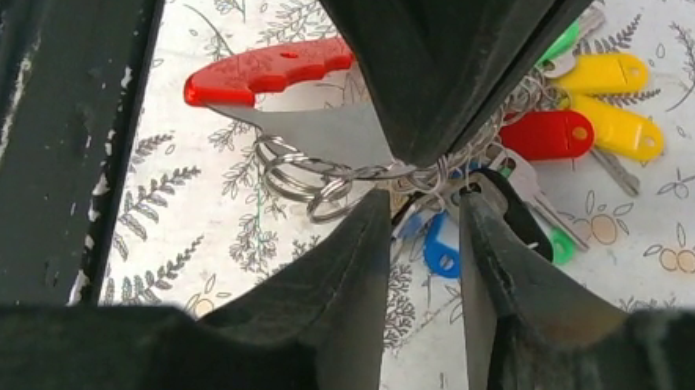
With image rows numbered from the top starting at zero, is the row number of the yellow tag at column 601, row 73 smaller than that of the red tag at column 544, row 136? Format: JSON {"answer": "yes"}
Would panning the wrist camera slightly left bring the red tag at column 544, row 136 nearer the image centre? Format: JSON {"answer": "no"}
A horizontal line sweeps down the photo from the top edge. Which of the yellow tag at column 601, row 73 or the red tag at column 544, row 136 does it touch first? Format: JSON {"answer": "the yellow tag"}
